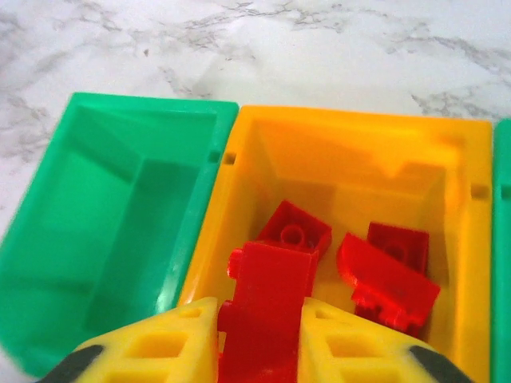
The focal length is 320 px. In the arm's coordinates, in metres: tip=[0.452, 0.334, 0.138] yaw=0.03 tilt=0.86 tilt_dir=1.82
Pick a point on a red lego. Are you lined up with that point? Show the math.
Red lego: at (391, 290)
Going straight down, the gripper lands at: (257, 315)
Gap right in the image ~ 0.046 m
Gap up in the image ~ 0.012 m
Image right, in the arm's axes = (cos(yaw), sin(yaw)) = (cos(0.03), sin(0.03)) = (1.000, 0.030)
Image up, in the arm's axes = (-sin(yaw), cos(yaw)) = (-0.030, 1.000)
Move = gap right * image right + gap up * image up = 0.046 * (1.000, 0.030) + 0.012 * (-0.030, 1.000) = (0.046, 0.013) m
Target = tip + move = (0.452, 0.334) + (0.046, 0.013) = (0.498, 0.347) m
Distance to move = sqrt(0.046**2 + 0.013**2) = 0.048 m
Lined up (within 0.02 m)? 0.048 >= 0.02, so no
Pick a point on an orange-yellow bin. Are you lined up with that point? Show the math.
Orange-yellow bin: at (355, 169)
Going straight down, the gripper lands at: (257, 315)
Gap right in the image ~ 0.040 m
Gap up in the image ~ 0.086 m
Image right, in the arm's axes = (cos(yaw), sin(yaw)) = (cos(0.03), sin(0.03)) = (1.000, 0.030)
Image up, in the arm's axes = (-sin(yaw), cos(yaw)) = (-0.030, 1.000)
Move = gap right * image right + gap up * image up = 0.040 * (1.000, 0.030) + 0.086 * (-0.030, 1.000) = (0.037, 0.087) m
Target = tip + move = (0.452, 0.334) + (0.037, 0.087) = (0.489, 0.421) m
Distance to move = sqrt(0.037**2 + 0.087**2) = 0.095 m
Lined up (within 0.02 m)? 0.095 >= 0.02, so no
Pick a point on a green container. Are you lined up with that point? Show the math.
Green container: at (97, 250)
Going straight down, the gripper lands at: (257, 315)
Gap right in the image ~ -0.152 m
Gap up in the image ~ 0.049 m
Image right, in the arm's axes = (cos(yaw), sin(yaw)) = (cos(0.03), sin(0.03)) = (1.000, 0.030)
Image up, in the arm's axes = (-sin(yaw), cos(yaw)) = (-0.030, 1.000)
Move = gap right * image right + gap up * image up = -0.152 * (1.000, 0.030) + 0.049 * (-0.030, 1.000) = (-0.153, 0.044) m
Target = tip + move = (0.452, 0.334) + (-0.153, 0.044) = (0.299, 0.378) m
Distance to move = sqrt((-0.153)**2 + 0.044**2) = 0.159 m
Lined up (within 0.02 m)? 0.159 >= 0.02, so no
